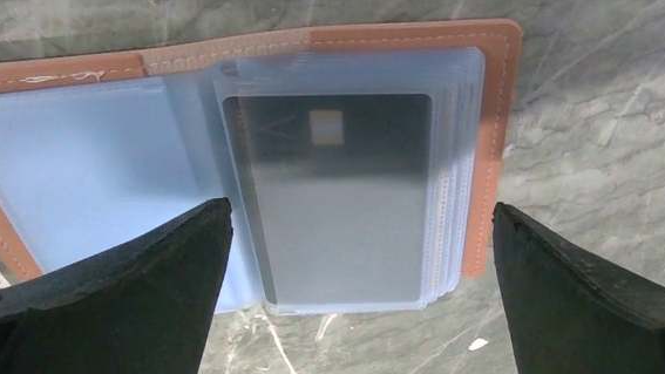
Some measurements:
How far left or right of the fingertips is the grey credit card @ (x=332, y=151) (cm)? 0.7 left
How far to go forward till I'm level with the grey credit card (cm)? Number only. 0.7
